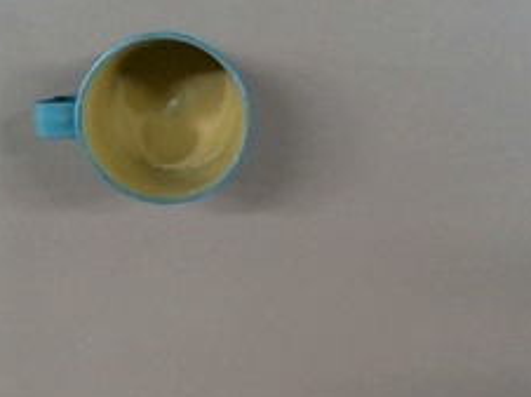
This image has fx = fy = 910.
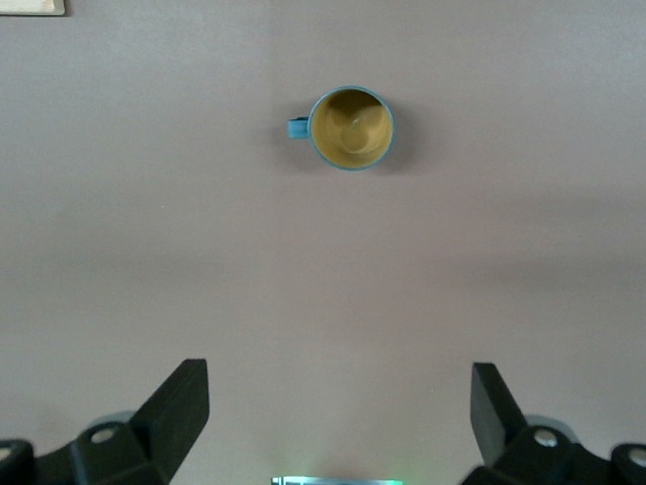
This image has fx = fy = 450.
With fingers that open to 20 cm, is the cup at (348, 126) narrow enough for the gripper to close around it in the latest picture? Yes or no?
yes
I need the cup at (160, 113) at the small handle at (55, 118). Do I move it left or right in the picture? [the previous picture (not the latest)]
left
